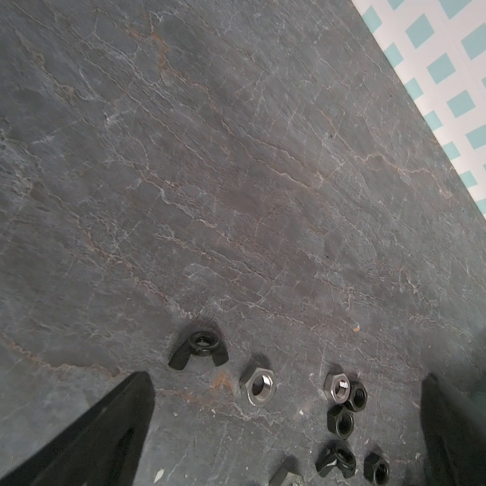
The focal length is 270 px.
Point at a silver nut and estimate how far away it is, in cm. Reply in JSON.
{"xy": [258, 382], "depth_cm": 20.7}
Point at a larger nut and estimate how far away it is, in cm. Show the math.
Location: (339, 416)
Edge pixels: (327, 412), (352, 429)
Size in the image = √((352 - 327)² + (429 - 412)²) = 30 px
Real size ≈ 2.6 cm
Depth = focal length · real size / size in the image = 270 · 2.6 / 30 = 23.4 cm
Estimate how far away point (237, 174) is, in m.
0.235
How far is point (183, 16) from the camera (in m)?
0.239
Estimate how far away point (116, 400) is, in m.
0.078
